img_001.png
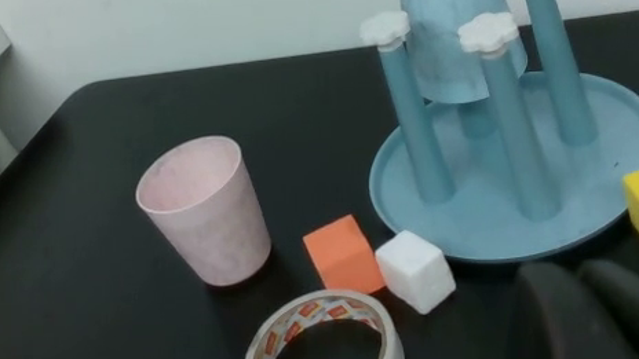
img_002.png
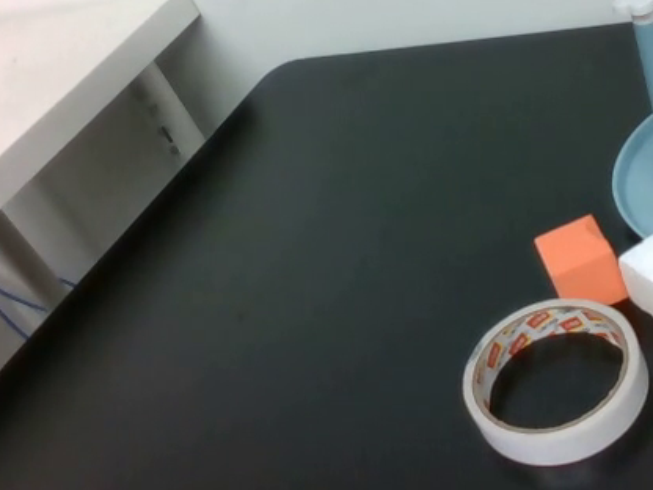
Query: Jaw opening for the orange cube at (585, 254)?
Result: 0.035 m.
